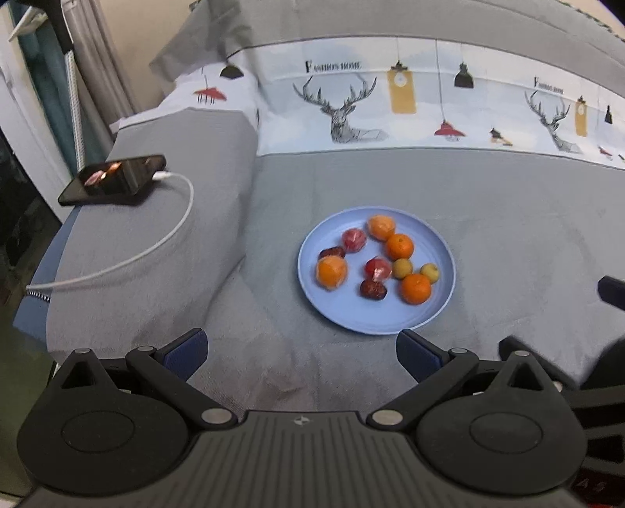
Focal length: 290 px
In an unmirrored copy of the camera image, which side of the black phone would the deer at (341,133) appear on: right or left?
right

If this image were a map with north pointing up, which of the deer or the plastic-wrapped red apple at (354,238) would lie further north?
the deer

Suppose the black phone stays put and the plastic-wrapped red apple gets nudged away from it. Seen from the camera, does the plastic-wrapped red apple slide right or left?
right

